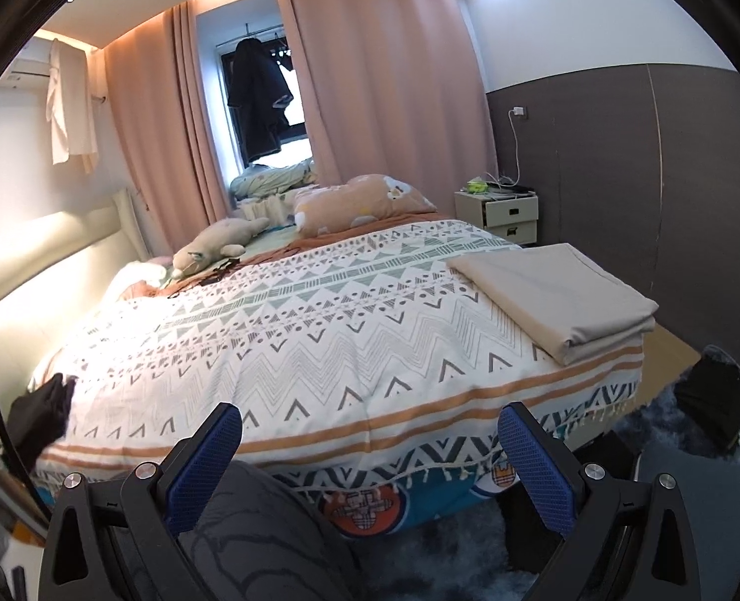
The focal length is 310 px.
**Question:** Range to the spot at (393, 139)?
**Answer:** 1.81 metres

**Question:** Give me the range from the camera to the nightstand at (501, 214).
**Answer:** 1.65 metres

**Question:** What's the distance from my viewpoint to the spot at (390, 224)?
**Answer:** 1.28 metres

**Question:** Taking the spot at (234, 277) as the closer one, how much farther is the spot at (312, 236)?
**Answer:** 0.28 metres

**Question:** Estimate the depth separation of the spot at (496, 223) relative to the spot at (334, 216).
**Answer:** 0.30 metres

